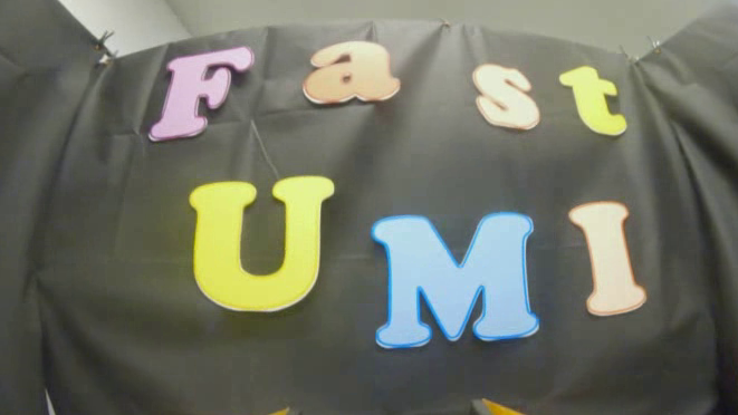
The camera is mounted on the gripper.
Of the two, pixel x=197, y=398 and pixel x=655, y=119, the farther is pixel x=655, y=119.
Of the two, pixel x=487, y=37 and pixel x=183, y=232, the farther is pixel x=487, y=37.
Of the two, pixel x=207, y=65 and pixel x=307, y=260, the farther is pixel x=207, y=65.
